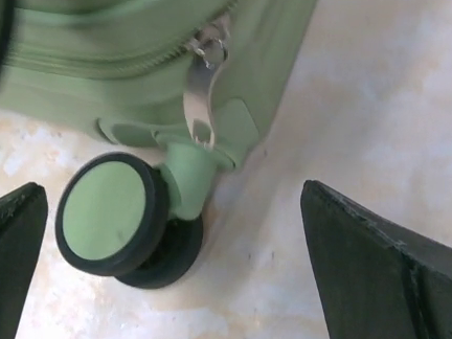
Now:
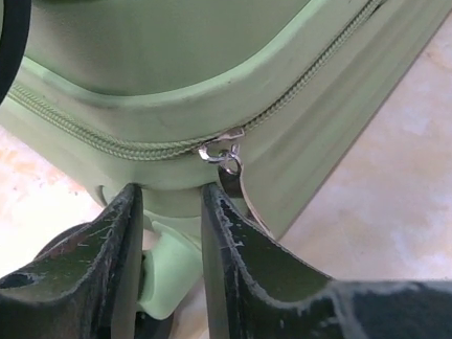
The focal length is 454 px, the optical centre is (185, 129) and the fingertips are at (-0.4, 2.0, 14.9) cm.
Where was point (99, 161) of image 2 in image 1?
[93, 90]
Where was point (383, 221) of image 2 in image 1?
[349, 77]
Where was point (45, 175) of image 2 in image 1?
[24, 126]
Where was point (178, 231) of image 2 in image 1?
[184, 136]
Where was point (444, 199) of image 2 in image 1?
[398, 42]
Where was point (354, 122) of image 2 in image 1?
out of view
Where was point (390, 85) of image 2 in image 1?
out of view
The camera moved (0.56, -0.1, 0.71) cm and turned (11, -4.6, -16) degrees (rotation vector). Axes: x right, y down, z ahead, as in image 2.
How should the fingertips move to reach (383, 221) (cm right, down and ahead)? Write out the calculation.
In image 1: (349, 77)
Lens distortion: small
Corrected for the turn = (349, 77) rotated by (-11, 4.6, 16) degrees = (388, 217)
Parallax in x = 388 − 383 = 5 px, too small to triangulate
Depth by eye ≈ 22.5 cm
Right of the camera = (x − centre x) × depth / focal length = (383 − 185) × 22.5 / 454 = 9.8 cm
Down from the camera = (y − centre y) × depth / focal length = (221 − 129) × 22.5 / 454 = 4.6 cm
Offset = (right, down, depth) − fingertips = (9.8, 4.6, 22.5) − (-0.4, 2.0, 14.9) = (10.2, 2.6, 7.6) cm
Would closing now pinch that exact spot? no
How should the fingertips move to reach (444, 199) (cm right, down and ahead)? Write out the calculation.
In image 1: (398, 42)
Lens distortion: small
Corrected for the turn = (398, 42) rotated by (-11, 4.6, 16) degrees = (447, 197)
Parallax in x = 447 − 444 = 3 px, too small to triangulate
Depth by eye ≈ 22.5 cm
Right of the camera = (x − centre x) × depth / focal length = (444 − 185) × 22.5 / 454 = 12.8 cm
Down from the camera = (y − centre y) × depth / focal length = (199 − 129) × 22.5 / 454 = 3.5 cm
Offset = (right, down, depth) − fingertips = (12.8, 3.5, 22.5) − (-0.4, 2.0, 14.9) = (13.2, 1.5, 7.6) cm
Would closing now pinch that exact spot? no
